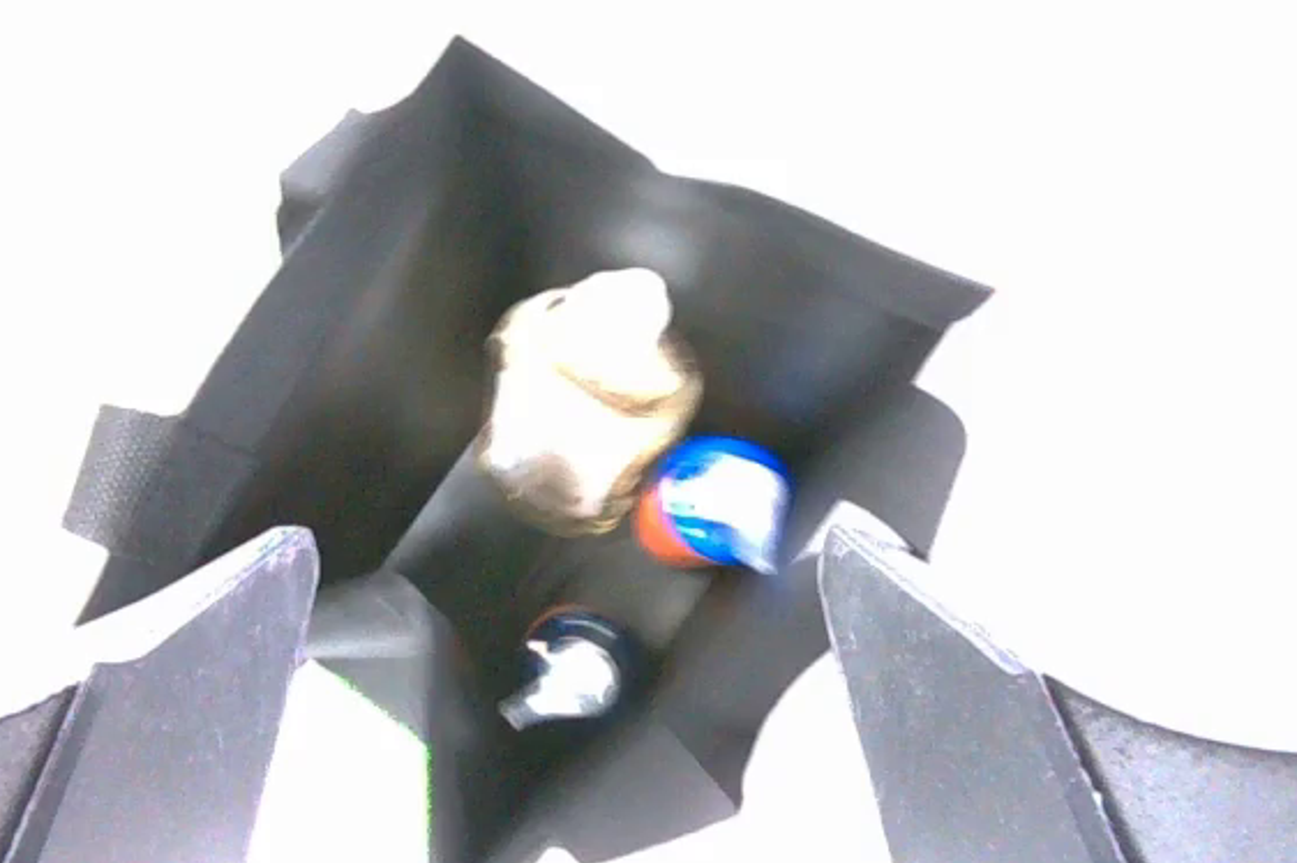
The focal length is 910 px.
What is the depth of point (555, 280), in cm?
40.3
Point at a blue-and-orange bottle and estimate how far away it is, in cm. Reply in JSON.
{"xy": [711, 504], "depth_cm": 38.6}
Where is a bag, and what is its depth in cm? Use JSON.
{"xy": [407, 301], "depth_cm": 35.5}
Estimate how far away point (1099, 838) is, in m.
0.069
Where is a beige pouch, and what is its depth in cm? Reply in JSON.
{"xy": [578, 395], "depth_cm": 39.1}
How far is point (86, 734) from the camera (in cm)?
8.5
